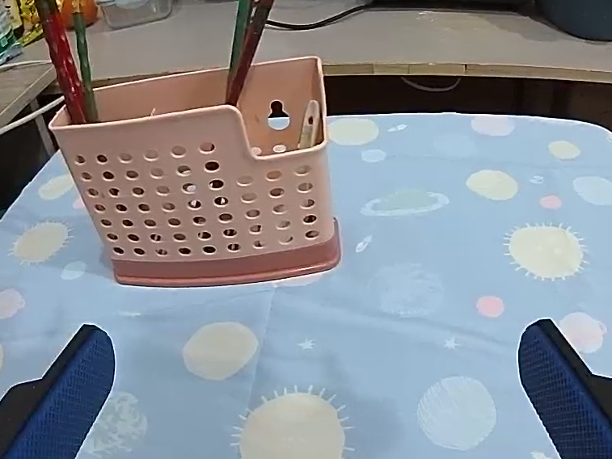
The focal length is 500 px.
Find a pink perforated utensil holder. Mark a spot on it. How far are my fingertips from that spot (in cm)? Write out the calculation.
Where the fingertips would meet: pixel (321, 328), depth ≈ 12.9 cm
Pink perforated utensil holder: pixel (199, 189), depth ≈ 32.5 cm
Forward = object depth - fingertip depth = 32.5 - 12.9 = 19.6 cm
Right of the fingertips ≈ -7.9 cm
Down from the fingertips ≈ -3.7 cm
Distance = sqrt(forward^2 + right^2 + down^2) = sqrt(19.6^2 + (-7.9)^2 + (-3.7)^2) = 21.5 cm
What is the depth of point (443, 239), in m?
0.39
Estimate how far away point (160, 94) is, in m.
0.35
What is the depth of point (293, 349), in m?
0.32
